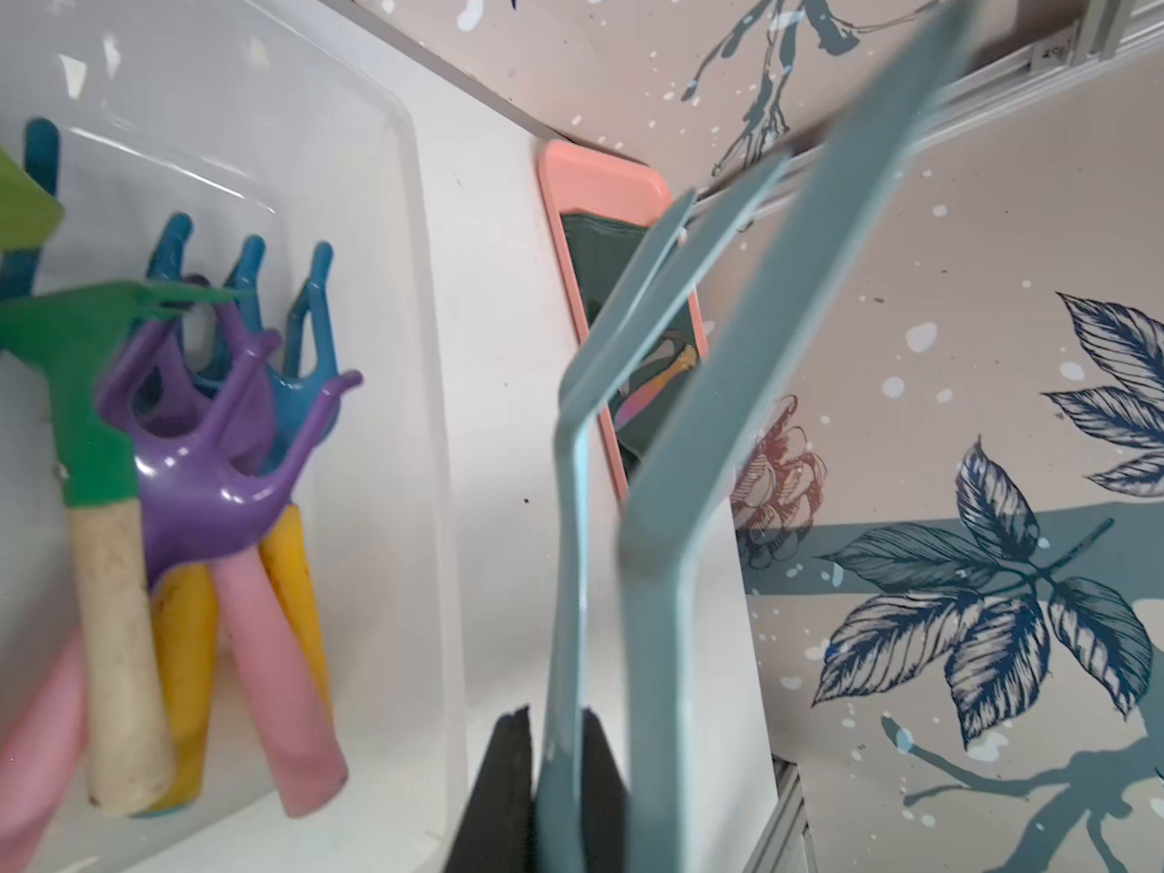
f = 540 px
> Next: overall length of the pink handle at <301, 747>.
Around 9.6 centimetres, longest side.
